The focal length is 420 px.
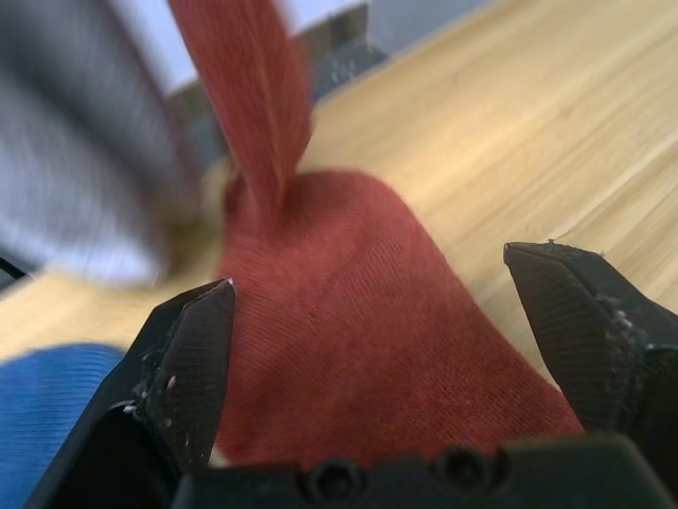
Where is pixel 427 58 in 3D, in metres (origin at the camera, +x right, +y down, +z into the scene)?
(0.046, -0.103, 0.227)

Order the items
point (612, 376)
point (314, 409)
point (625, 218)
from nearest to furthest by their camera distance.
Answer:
point (612, 376)
point (314, 409)
point (625, 218)

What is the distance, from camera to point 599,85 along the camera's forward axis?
0.717ft

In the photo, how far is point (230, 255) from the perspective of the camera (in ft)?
0.519

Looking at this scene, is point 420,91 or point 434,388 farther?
point 420,91

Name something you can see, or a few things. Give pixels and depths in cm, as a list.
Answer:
- rust-red sock (360, 330): 14.1 cm

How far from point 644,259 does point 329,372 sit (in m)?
0.137

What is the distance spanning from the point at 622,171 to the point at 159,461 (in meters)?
0.213

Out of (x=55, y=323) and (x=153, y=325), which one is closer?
(x=153, y=325)

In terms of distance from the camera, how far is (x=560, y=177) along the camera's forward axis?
188 millimetres

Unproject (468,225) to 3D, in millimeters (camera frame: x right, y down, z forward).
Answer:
(53, -10, 175)

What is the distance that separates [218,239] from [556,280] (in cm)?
12.2

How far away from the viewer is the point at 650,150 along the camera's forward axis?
0.646 ft

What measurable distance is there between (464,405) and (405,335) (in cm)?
2.8

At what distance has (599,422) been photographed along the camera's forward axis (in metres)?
0.072

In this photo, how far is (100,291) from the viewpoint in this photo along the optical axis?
0.507 feet

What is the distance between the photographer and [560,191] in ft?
0.607

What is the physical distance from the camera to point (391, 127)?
0.202 meters
